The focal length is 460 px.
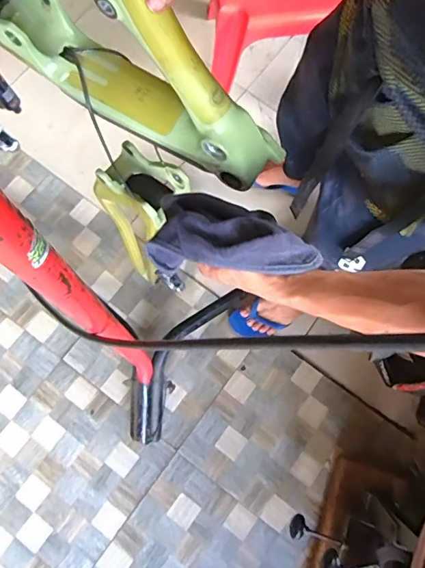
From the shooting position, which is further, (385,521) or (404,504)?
(404,504)

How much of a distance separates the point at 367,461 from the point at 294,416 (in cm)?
21.9

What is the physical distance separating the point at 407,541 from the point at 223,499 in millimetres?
433

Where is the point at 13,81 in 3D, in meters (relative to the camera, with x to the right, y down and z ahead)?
(-0.616, -0.625, 1.409)

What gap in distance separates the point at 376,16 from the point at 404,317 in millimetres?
246

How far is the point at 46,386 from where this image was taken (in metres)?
1.214

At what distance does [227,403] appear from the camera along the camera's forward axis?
120.8cm

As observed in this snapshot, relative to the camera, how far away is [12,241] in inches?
12.57

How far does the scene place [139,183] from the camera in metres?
0.909

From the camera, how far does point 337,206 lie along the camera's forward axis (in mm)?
628

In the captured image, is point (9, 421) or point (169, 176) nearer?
point (169, 176)

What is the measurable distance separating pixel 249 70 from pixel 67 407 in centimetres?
117.3

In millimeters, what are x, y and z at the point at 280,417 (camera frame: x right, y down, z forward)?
(179, 349, 1196)

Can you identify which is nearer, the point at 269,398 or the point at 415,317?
the point at 415,317

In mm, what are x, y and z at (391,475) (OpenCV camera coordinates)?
(459, 493, 1170)

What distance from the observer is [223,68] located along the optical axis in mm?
1126

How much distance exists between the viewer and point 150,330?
1267 millimetres

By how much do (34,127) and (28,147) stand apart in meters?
0.084

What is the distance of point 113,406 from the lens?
1.209 metres

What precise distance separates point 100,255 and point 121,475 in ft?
1.954

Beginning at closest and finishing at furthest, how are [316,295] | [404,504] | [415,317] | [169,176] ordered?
[415,317]
[316,295]
[169,176]
[404,504]

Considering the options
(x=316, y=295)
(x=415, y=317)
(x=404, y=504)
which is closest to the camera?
(x=415, y=317)

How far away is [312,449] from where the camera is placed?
1.189 m
